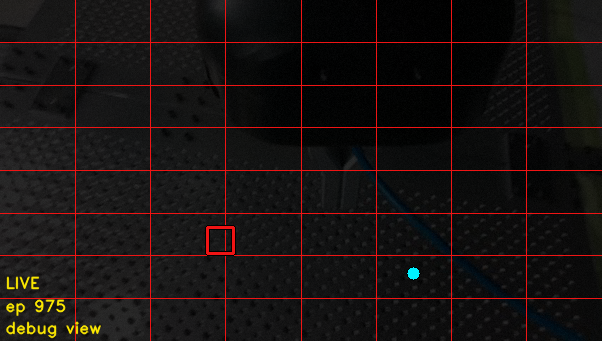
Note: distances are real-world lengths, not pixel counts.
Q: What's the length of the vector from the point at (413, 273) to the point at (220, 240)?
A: Approximately 8.8 inches.
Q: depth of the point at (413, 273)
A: Approximately 19.3 inches.
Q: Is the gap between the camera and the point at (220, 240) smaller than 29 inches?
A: Yes.
